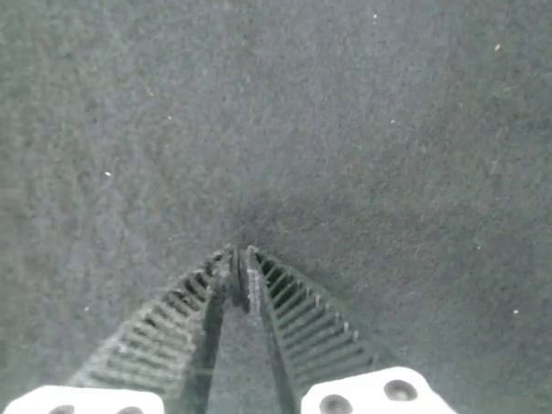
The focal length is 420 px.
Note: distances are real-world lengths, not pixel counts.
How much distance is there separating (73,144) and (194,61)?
5.1 cm

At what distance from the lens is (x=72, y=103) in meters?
0.14

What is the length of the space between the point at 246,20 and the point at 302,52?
21mm

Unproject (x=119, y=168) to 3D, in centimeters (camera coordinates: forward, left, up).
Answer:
(14.7, 5.5, 1.4)

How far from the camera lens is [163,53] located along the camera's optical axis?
0.458 feet

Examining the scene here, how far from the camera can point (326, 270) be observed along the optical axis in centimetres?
15.4

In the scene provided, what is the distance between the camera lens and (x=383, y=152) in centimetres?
14.6

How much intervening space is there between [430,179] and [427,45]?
0.04 metres

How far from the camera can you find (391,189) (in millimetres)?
149

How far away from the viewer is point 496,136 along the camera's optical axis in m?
0.14

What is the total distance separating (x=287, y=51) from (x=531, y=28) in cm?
8.1

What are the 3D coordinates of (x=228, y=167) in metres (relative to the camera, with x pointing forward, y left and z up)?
(0.147, 0.017, 0.014)

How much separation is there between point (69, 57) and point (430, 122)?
12.4cm

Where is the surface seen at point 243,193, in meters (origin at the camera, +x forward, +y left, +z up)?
(0.149, 0.012, 0.005)

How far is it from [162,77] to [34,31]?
4.4 centimetres

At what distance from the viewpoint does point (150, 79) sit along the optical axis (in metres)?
0.14

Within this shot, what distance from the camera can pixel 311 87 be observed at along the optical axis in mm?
142

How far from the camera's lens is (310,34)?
139mm
